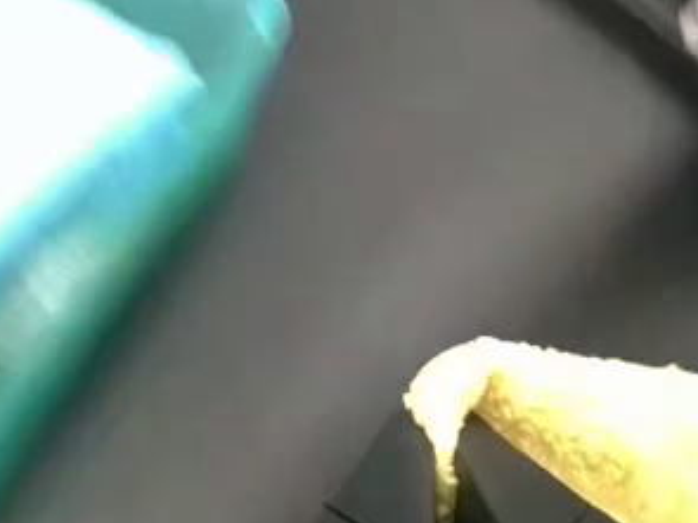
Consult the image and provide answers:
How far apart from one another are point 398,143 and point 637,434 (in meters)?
0.252

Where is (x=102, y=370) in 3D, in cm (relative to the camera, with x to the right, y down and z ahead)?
(-8.6, 3.8, 26.7)

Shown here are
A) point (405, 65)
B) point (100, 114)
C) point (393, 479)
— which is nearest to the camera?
point (393, 479)

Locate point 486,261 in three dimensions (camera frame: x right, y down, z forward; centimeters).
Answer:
(5.9, 0.0, 32.7)

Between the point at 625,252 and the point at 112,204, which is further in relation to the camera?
the point at 625,252

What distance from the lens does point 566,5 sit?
1.385ft

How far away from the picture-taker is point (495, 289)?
0.321 meters

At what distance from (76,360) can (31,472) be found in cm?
4.0

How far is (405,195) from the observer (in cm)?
33.5

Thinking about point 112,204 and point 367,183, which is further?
point 367,183

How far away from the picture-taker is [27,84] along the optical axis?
0.227m

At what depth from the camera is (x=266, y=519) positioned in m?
0.254

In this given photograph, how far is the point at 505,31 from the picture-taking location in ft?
1.315

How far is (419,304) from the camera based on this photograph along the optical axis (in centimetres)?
30.9

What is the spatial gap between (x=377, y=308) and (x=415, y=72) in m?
0.130

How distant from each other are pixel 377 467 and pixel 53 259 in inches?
7.00

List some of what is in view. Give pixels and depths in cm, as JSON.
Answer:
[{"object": "yellow towel", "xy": [476, 386], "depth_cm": 10.5}]

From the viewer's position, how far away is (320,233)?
315 millimetres
